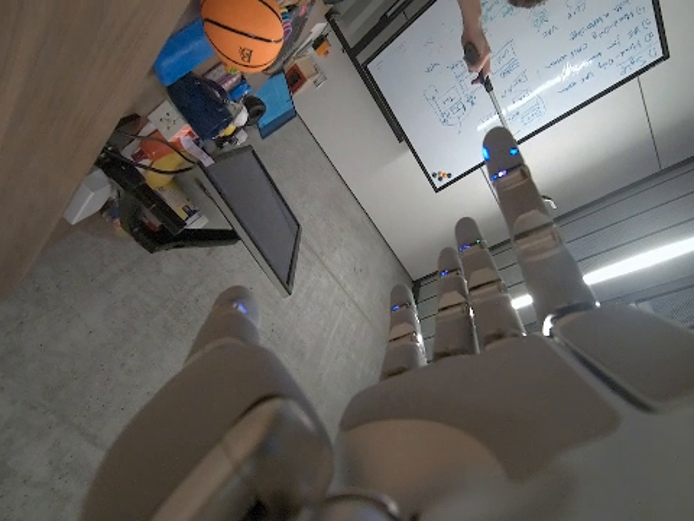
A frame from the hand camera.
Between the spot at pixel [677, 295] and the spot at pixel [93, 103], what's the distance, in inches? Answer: 78.1 in
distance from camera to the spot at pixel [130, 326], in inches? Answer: 43.2 in
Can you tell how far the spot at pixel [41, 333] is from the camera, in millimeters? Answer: 946 mm
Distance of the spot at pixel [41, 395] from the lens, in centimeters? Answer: 89.6 cm
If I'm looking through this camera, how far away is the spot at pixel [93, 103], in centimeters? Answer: 44.8 cm
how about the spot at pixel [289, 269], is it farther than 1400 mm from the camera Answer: Nope
